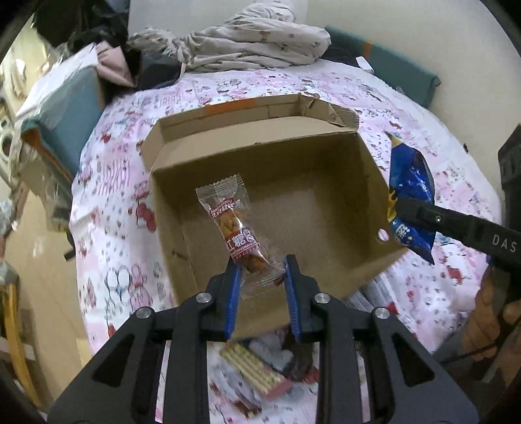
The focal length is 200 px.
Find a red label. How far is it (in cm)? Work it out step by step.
Location: (241, 243)
Opposite edges: (228, 250), (253, 236)
Apparent span = √((253 − 228)² + (250 − 236)²) = 29 px
True span ≈ 1.6 cm
Distance from the camera = focal length × true span / apparent span = 200 × 1.6 / 29 = 11.0 cm
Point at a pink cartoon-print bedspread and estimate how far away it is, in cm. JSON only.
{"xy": [122, 276], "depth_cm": 24.7}
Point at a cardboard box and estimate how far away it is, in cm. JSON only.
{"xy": [317, 189], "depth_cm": 32.6}
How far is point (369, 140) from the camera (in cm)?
45.2
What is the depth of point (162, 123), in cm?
31.1
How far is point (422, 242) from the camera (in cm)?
11.8
